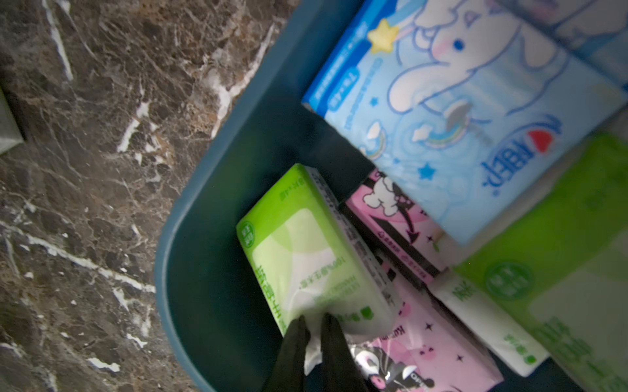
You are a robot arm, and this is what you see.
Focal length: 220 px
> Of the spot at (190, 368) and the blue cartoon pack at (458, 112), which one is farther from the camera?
the spot at (190, 368)
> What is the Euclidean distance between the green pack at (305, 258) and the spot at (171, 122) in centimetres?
12.1 centimeters
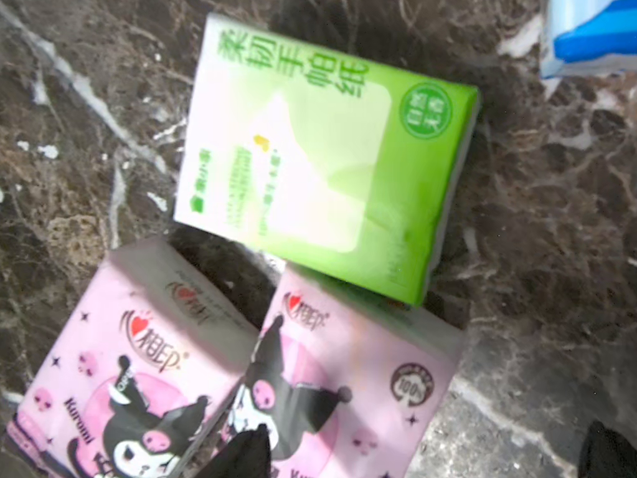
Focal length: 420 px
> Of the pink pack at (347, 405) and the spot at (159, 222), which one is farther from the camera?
the spot at (159, 222)
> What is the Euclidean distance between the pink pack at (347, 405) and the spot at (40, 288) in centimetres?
14.0 centimeters
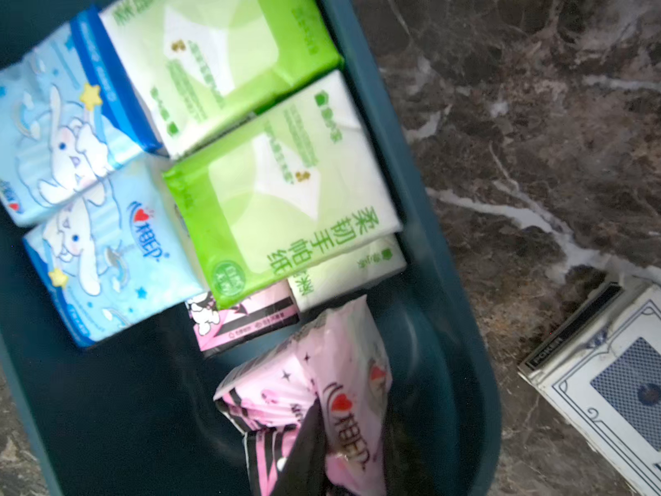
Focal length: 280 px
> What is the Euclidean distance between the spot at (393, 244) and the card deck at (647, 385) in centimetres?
12.5 centimeters
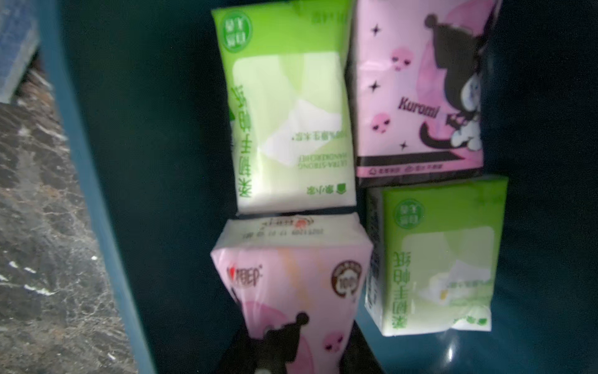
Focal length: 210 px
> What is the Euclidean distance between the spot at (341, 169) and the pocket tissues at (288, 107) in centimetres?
3.0 centimeters
